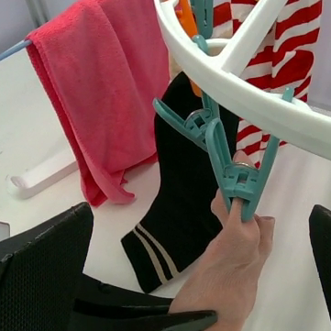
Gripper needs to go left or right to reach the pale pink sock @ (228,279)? right
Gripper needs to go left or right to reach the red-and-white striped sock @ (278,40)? right
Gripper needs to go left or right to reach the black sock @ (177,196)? left
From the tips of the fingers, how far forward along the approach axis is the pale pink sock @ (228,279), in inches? 0.2 in
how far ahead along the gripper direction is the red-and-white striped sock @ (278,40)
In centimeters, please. 25.7 cm
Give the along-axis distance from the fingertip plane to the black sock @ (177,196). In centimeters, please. 11.4 cm
